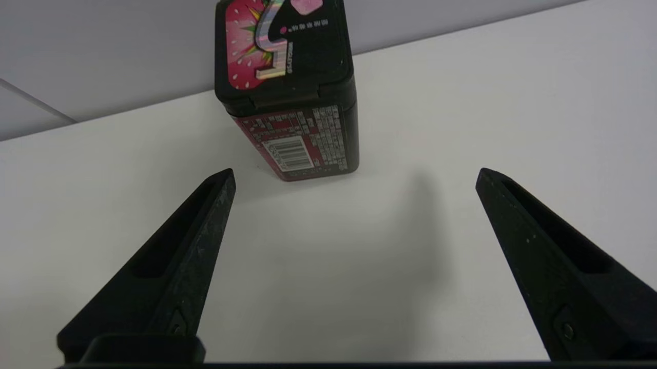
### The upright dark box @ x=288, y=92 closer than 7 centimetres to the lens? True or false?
false

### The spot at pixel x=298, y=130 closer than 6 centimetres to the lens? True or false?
false

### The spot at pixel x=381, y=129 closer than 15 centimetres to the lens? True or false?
false

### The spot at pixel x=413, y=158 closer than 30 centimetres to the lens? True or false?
true

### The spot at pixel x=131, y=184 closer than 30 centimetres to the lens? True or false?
true

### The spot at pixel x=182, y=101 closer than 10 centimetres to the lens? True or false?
false

